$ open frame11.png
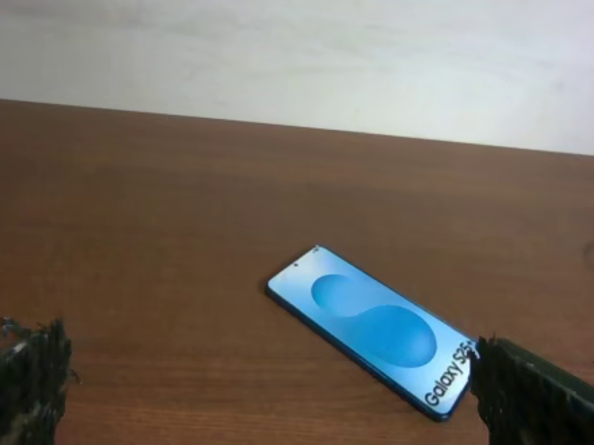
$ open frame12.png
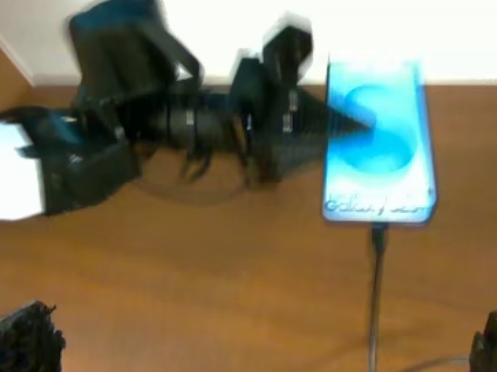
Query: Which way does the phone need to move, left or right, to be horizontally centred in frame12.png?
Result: left
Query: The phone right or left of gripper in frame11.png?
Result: right
